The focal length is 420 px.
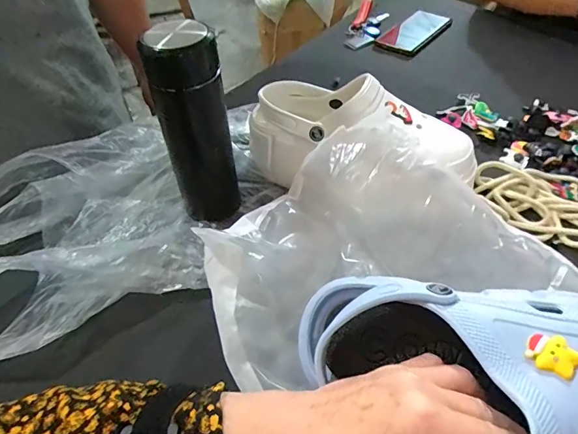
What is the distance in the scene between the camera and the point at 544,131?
0.549 meters

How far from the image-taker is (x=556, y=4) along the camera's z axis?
0.673m

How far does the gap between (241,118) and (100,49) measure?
233 mm

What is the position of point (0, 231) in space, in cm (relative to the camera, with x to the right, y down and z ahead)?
(-31.7, 1.6, 46.4)

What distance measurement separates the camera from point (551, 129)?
547 mm

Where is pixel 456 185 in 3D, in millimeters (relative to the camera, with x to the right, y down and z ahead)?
(157, -29, 397)

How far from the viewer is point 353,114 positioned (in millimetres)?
425

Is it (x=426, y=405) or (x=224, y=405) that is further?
(x=224, y=405)

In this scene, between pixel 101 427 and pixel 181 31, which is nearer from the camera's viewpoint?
pixel 101 427

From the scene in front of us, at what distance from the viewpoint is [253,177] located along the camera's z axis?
1.640 ft

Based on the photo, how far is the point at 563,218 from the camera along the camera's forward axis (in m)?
0.446

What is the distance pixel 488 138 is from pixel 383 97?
19.6cm

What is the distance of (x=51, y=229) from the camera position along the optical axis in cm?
47.5

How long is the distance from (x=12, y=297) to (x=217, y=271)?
0.728 feet

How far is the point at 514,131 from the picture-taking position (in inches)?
21.61

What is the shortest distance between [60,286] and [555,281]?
0.416 meters

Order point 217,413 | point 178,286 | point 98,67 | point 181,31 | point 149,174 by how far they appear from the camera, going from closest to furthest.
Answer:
point 217,413, point 181,31, point 178,286, point 149,174, point 98,67

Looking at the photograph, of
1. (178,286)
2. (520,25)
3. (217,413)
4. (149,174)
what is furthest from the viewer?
(520,25)

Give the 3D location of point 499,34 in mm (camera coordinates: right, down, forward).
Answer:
(373, -321, 747)

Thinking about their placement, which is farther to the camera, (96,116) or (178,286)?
(96,116)

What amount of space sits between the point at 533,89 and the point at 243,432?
64.4 centimetres

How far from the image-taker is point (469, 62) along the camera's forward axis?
69.4 cm

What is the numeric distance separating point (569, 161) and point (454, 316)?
0.364 m
